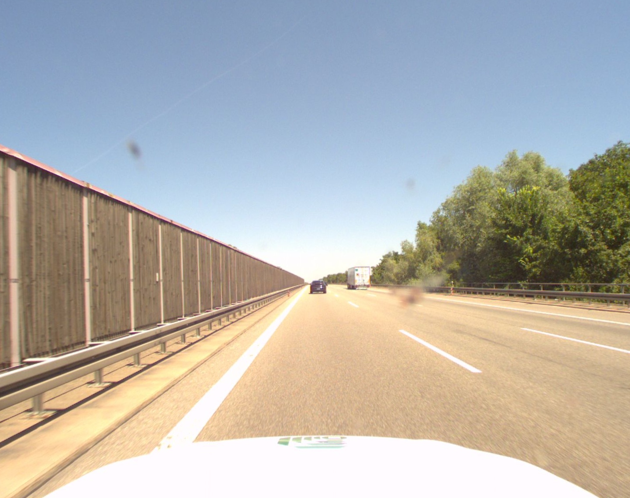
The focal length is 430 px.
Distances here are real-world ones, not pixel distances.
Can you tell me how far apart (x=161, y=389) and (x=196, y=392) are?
1.59 ft

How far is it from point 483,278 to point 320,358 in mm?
40310

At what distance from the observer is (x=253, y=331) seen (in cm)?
1318

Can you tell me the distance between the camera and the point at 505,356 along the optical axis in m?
8.40

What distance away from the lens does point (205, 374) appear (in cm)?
698

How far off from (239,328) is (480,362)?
25.4ft

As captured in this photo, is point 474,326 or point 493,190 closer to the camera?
point 474,326

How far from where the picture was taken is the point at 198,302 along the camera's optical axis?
615 inches

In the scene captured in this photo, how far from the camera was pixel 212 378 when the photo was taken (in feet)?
21.7

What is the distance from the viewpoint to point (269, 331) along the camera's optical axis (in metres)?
13.2

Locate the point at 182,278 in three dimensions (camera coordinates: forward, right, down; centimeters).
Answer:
(1389, -437, 99)

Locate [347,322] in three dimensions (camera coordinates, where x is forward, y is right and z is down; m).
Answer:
(15.83, 1.20, 2.74)

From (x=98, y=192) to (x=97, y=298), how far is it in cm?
208

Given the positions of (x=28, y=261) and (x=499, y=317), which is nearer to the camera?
(x=28, y=261)

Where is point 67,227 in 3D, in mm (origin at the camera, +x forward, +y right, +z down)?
(7372, -4313, -358)

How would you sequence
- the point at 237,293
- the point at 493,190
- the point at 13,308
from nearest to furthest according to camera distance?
the point at 13,308, the point at 237,293, the point at 493,190

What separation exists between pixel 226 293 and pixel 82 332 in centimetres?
1333

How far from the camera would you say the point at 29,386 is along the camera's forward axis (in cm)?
393

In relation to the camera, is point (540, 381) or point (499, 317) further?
point (499, 317)

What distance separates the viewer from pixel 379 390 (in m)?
5.95

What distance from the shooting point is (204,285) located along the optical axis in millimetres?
16476

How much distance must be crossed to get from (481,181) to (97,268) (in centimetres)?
4298

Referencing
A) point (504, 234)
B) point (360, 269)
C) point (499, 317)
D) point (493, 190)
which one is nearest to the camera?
point (499, 317)
